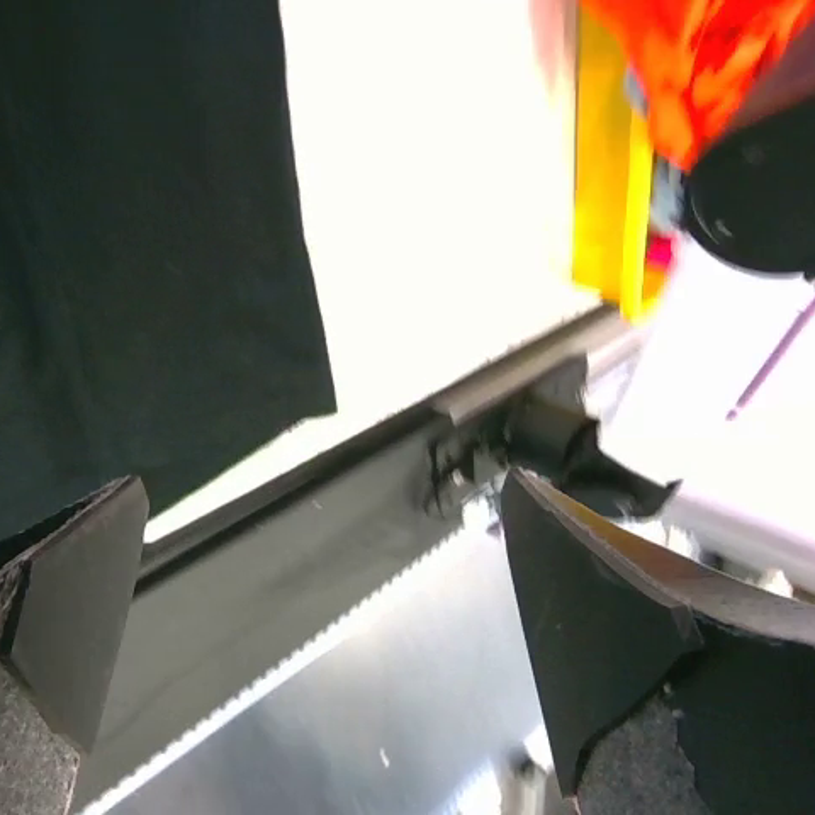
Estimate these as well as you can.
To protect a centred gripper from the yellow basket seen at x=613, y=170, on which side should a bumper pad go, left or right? right
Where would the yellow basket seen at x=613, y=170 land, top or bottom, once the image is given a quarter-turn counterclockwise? top
